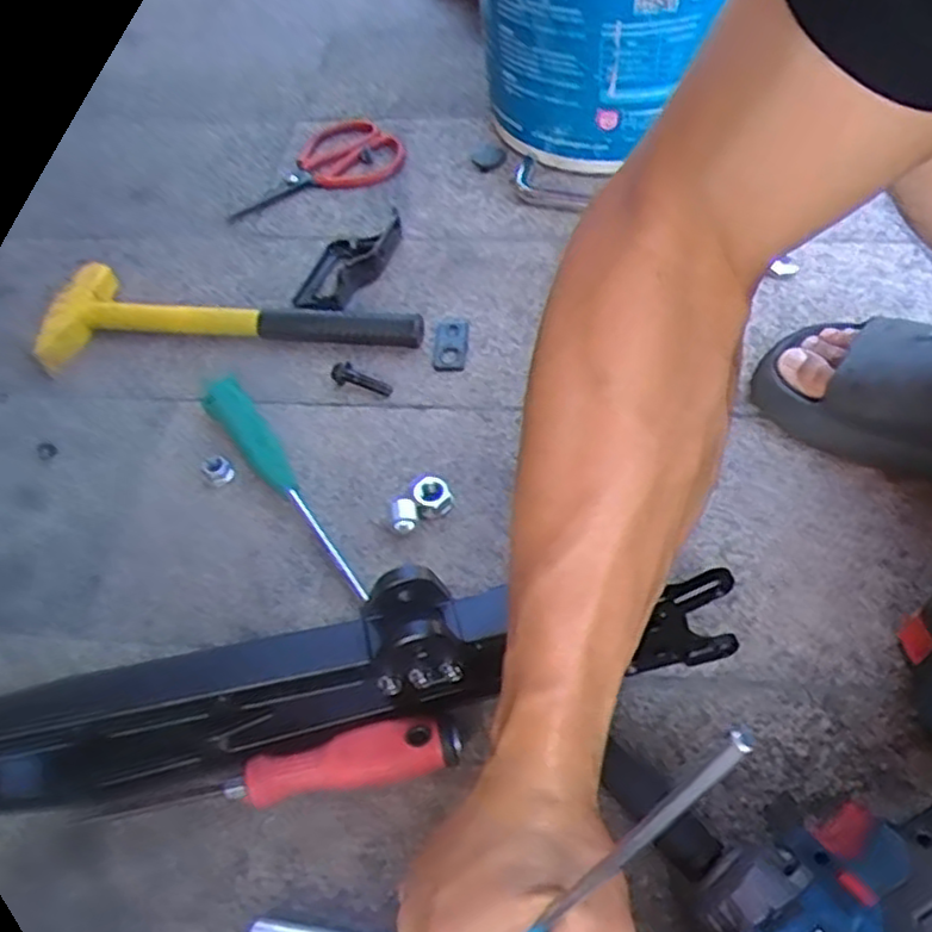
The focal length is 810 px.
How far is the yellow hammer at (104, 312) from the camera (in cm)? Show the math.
Opposite edges: (33, 345), (424, 321)
Real size across the line of sight ≈ 32.6 cm
Apparent size = √((424 - 33)² + (345 - 321)²) = 392 px
Depth = focal length · real size / apparent size = 810 · 32.6 / 392 = 67.4 cm
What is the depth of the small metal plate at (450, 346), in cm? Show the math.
Opposite edges: (450, 320), (450, 372)
Real size across the line of sight ≈ 4.2 cm
Apparent size = 372 - 320 = 52 px
Depth = focal length · real size / apparent size = 810 · 4.2 / 52 = 65.4 cm
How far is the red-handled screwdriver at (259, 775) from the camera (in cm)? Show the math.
Opposite edges: (81, 820), (459, 736)
Real size across the line of sight ≈ 20.9 cm
Apparent size = √((459 - 81)² + (820 - 736)²) = 387 px
Depth = focal length · real size / apparent size = 810 · 20.9 / 387 = 43.7 cm
